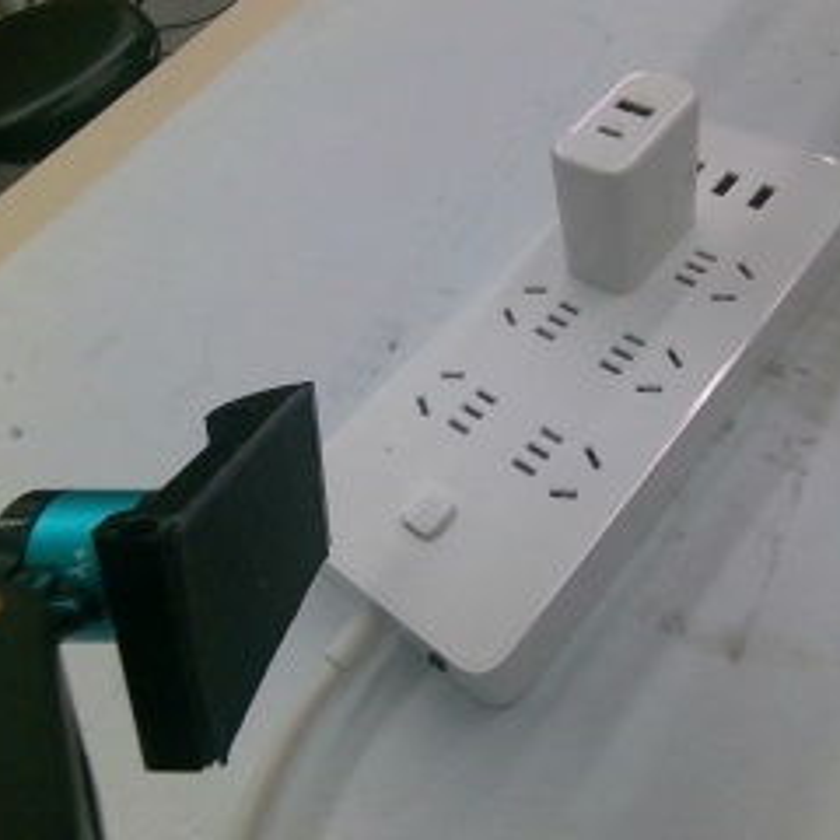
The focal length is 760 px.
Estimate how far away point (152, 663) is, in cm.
7.2
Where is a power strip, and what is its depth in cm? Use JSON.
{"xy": [505, 467], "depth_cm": 21.6}
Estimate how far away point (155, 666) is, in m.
0.07
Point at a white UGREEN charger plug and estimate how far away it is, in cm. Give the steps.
Location: (624, 152)
Edge pixels: (626, 78), (626, 288)
Apparent span = 288 - 78 = 210 px
Actual span ≈ 6.3 cm
Distance = focal length × actual span / apparent span = 760 × 6.3 / 210 = 22.8 cm
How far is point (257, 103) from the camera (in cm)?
40.0
